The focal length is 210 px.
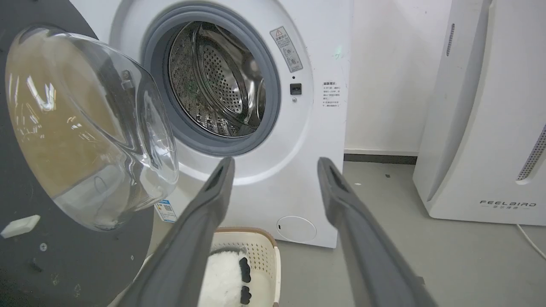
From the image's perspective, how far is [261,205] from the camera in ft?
1.87

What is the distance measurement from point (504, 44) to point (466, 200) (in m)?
0.42

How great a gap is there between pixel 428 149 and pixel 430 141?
0.03 metres

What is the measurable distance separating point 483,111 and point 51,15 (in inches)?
31.71

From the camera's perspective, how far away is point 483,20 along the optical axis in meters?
0.41

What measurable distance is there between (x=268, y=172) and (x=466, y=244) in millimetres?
600

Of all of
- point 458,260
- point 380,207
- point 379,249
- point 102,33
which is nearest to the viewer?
point 379,249

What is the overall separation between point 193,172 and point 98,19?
40.2 centimetres

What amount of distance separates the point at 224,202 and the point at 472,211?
2.667 feet

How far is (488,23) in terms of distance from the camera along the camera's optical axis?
400 mm

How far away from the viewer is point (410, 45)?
709mm

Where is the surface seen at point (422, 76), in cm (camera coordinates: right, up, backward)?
(54.1, 27.2, -74.4)

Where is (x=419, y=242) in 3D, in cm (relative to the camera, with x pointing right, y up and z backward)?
(43.0, -26.7, -60.1)

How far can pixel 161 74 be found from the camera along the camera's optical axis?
1.677 feet

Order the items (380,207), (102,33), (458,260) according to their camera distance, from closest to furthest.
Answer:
(102,33), (458,260), (380,207)

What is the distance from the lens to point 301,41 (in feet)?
1.17

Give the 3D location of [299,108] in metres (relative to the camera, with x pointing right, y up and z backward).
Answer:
(0.054, 0.088, -0.429)

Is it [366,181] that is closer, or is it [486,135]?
[486,135]

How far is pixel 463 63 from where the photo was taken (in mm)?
476

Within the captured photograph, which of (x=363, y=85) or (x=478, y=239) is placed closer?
(x=478, y=239)

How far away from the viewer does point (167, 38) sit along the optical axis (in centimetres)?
44.9

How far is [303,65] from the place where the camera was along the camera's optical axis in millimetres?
387
